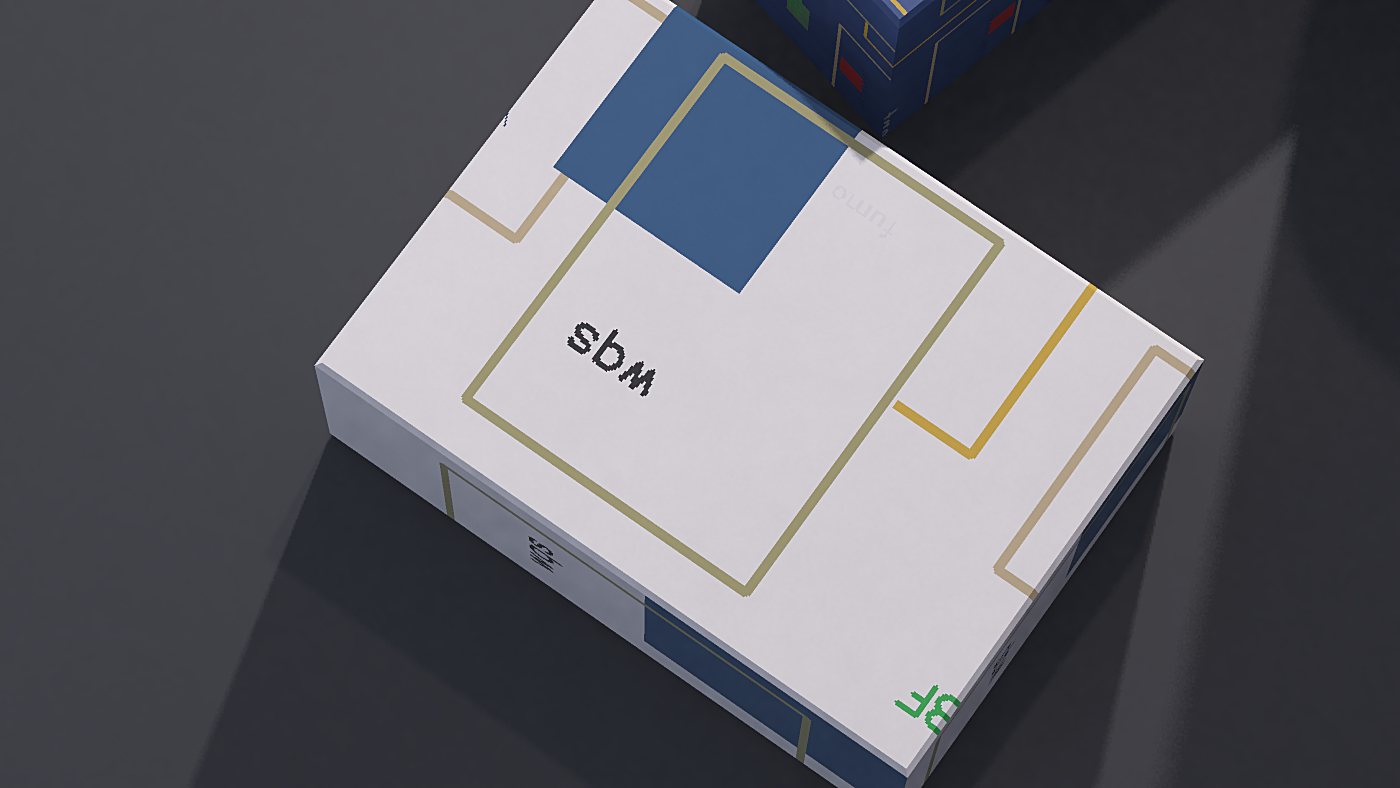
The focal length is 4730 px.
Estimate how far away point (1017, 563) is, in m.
0.658
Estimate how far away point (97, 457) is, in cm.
69.9
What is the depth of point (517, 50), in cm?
71.8
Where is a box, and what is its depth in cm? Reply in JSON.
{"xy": [755, 392], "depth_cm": 66.5}
